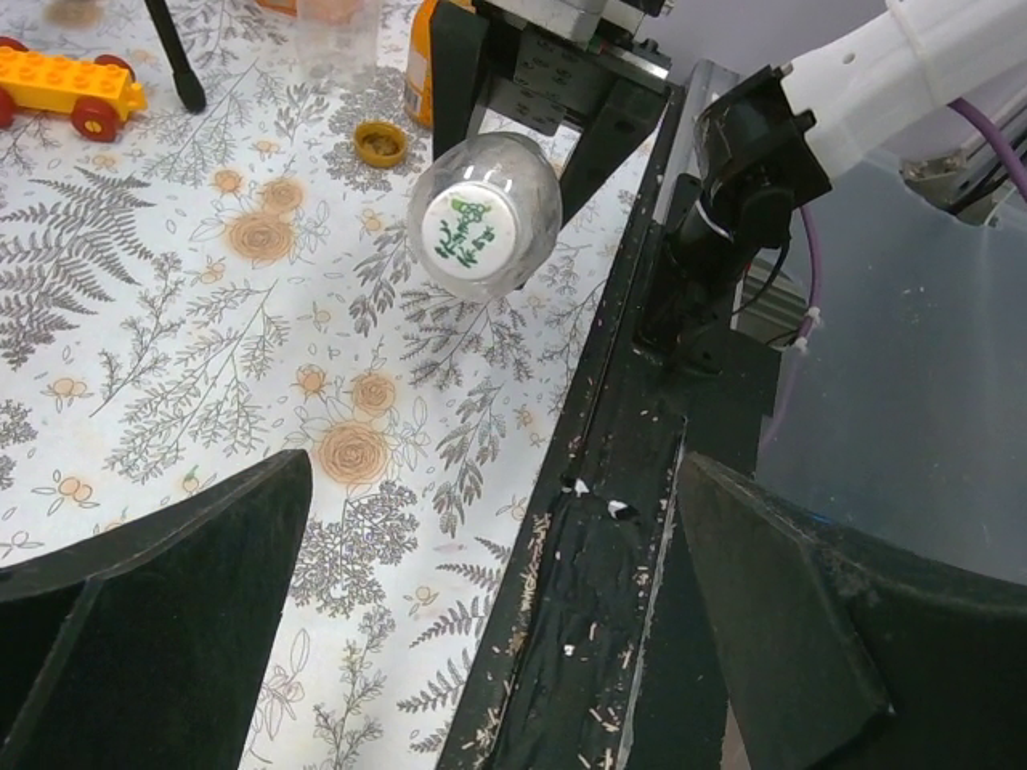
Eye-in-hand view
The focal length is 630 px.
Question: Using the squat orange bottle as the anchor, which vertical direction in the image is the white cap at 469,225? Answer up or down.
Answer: Down.

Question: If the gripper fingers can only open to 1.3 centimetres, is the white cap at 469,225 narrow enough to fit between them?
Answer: Nope.

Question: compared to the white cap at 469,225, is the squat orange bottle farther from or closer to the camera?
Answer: Farther.

